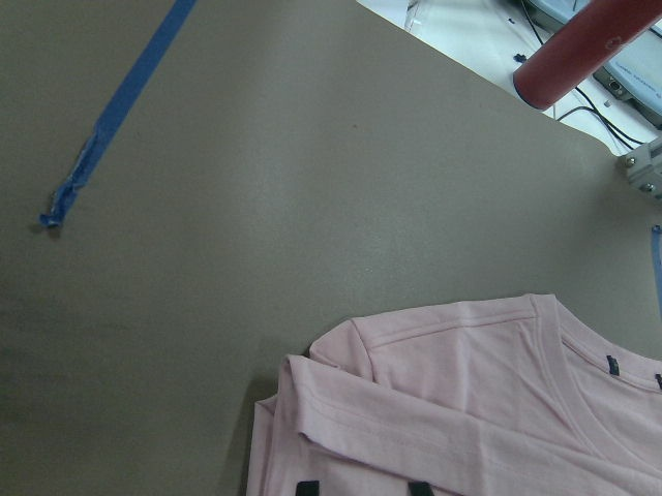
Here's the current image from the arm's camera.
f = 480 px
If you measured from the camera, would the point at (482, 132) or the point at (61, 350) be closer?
the point at (61, 350)
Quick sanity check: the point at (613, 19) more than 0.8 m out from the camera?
no
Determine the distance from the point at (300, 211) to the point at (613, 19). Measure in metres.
0.445 m
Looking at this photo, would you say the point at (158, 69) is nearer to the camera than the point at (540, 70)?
yes
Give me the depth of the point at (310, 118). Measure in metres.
0.291 m
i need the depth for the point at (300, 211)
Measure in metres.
0.261 m
